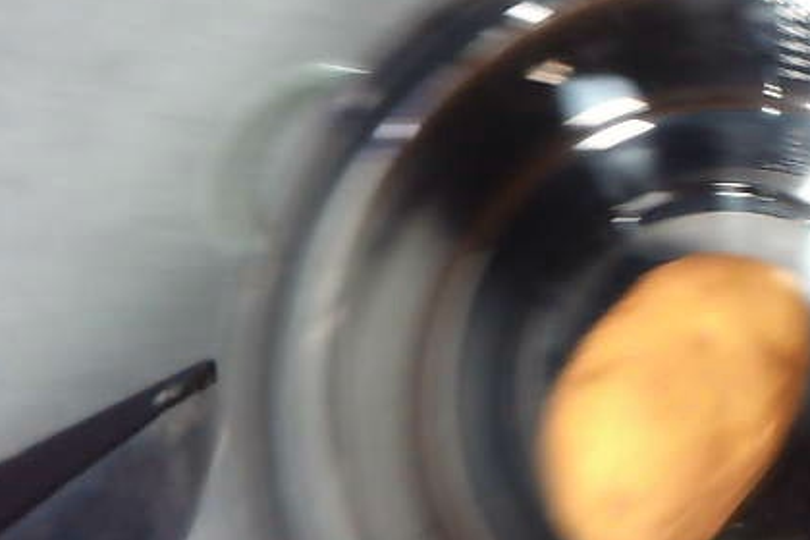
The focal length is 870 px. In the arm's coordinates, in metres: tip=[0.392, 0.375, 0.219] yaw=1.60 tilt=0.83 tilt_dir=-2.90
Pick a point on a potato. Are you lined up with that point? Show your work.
Potato: at (677, 409)
Spot straight below the gripper: (614, 479)
Gap right in the image ~ 0.017 m
Gap up in the image ~ 0.015 m
Image right, in the arm's axes = (cos(yaw), sin(yaw)) = (cos(1.60), sin(1.60)) = (-0.029, 1.000)
Image up, in the arm's axes = (-sin(yaw), cos(yaw)) = (-1.000, -0.029)
Move = gap right * image right + gap up * image up = 0.017 * (-0.029, 1.000) + 0.015 * (-1.000, -0.029) = (-0.015, 0.017) m
Target = tip + move = (0.392, 0.375) + (-0.015, 0.017) = (0.377, 0.392) m
Distance to move = sqrt((-0.015)**2 + 0.017**2) = 0.023 m
Lined up (within 0.02 m)? 0.023 >= 0.02, so no
